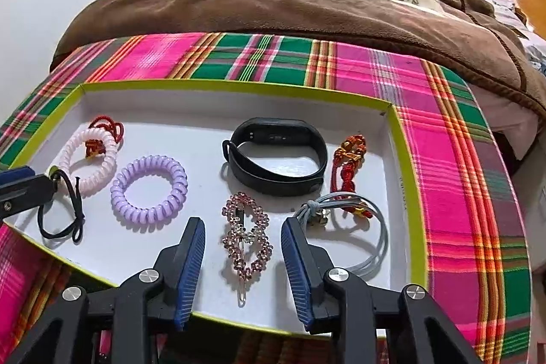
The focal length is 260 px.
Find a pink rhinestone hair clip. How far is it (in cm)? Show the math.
Position in the image: (247, 241)
Edge pixels: (226, 250), (271, 245)
Size in the image = √((271 - 226)² + (250 - 245)²) = 45 px
Physical size ≈ 2.4 cm
Depth = focal length · physical size / size in the image = 260 · 2.4 / 45 = 13.9 cm
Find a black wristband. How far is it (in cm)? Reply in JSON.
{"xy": [277, 161], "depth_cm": 17.6}
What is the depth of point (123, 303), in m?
0.06
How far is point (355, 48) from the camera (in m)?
0.28
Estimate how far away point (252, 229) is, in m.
0.14
